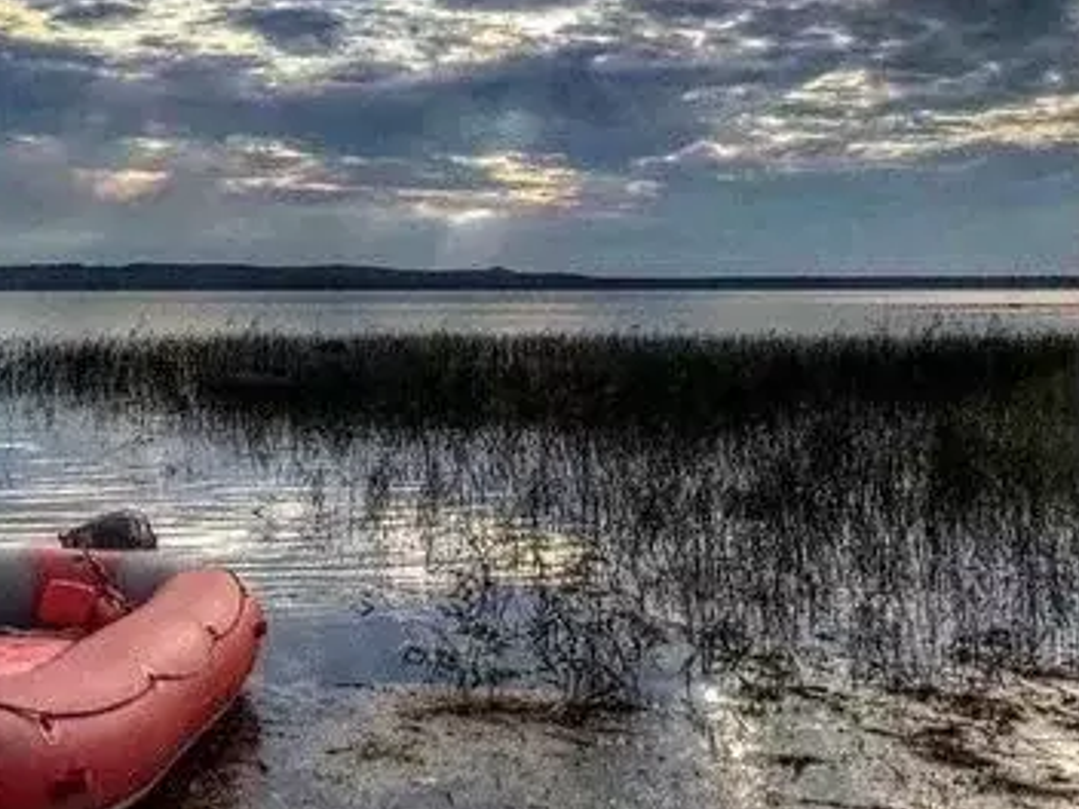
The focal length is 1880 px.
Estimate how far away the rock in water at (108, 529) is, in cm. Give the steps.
Edges: (57, 536), (158, 536)
Real span ≈ 33.5 cm
Apparent span = 158 - 57 = 101 px
Depth = focal length × real span / apparent span = 1880 × 33.5 / 101 = 623.6 cm
